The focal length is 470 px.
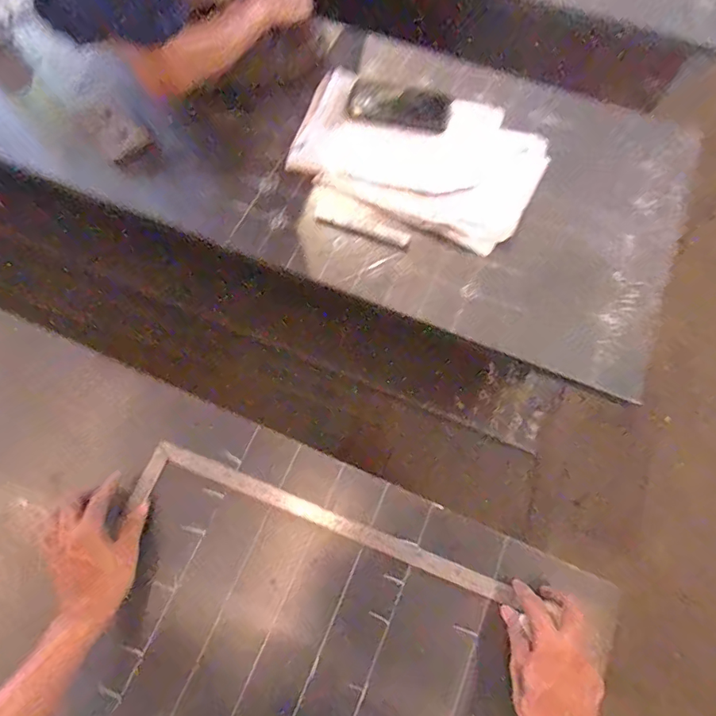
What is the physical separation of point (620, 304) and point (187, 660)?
0.708 m

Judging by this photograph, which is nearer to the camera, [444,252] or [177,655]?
[177,655]

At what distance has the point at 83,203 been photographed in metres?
0.693

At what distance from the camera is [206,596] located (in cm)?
55.6

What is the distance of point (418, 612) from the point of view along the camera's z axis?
0.541 metres

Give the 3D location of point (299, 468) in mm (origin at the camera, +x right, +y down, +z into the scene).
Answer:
(-74, 141, 598)

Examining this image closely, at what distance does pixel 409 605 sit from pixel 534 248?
0.507 meters

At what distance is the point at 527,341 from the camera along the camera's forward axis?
0.656m

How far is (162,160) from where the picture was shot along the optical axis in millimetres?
826

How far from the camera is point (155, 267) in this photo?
68.0cm

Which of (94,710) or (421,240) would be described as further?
(421,240)

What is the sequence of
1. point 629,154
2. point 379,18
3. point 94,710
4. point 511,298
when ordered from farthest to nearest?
point 379,18 > point 629,154 > point 511,298 > point 94,710

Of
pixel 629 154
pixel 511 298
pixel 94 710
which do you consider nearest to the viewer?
pixel 94 710

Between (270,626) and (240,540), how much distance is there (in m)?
0.102

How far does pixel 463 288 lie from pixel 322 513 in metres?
0.365

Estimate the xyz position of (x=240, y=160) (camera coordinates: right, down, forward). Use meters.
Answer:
(-0.221, -0.372, 0.886)

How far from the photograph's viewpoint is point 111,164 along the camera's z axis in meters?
0.793

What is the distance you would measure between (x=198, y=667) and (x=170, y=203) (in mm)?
749

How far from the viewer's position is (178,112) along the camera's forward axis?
787 mm

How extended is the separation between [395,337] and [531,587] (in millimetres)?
336

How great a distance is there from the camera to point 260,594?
0.561 metres

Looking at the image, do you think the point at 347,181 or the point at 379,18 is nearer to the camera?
the point at 347,181

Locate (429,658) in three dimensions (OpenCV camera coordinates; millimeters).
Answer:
(79, 332, 519)
